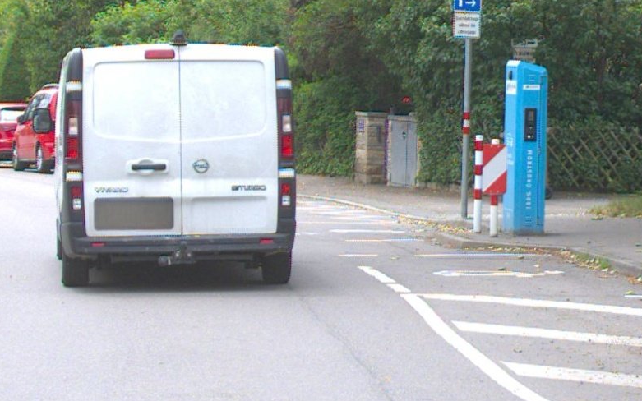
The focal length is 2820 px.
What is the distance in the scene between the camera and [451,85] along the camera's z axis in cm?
4391

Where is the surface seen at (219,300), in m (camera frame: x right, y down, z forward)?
(-0.77, 0.75, 21.39)

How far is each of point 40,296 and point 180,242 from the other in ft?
3.76

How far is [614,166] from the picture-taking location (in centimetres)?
4253

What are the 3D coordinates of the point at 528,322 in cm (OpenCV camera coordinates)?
(145, 85, 1971)

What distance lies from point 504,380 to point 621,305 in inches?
213

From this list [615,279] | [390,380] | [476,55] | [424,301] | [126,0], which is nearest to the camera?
[390,380]

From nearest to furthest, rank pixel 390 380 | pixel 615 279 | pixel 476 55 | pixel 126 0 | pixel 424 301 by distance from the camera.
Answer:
pixel 390 380 → pixel 424 301 → pixel 615 279 → pixel 476 55 → pixel 126 0

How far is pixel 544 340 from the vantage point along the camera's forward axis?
60.0ft

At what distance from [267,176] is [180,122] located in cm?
77

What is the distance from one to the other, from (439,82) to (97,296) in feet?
75.1

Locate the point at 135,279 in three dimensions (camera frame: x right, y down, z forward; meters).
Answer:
(-1.54, 0.65, 23.44)

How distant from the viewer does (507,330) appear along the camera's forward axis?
18910mm

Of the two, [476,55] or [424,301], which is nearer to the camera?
[424,301]

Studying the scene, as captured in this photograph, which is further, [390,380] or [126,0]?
[126,0]

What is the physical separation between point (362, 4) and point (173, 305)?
992 inches

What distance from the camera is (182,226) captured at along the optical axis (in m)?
21.5

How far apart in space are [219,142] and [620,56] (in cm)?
2139

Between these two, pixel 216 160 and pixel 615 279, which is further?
pixel 615 279

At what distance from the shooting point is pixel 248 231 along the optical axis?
846 inches

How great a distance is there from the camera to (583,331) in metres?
18.9

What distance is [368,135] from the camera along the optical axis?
4874 centimetres

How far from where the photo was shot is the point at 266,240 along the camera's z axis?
70.4 feet
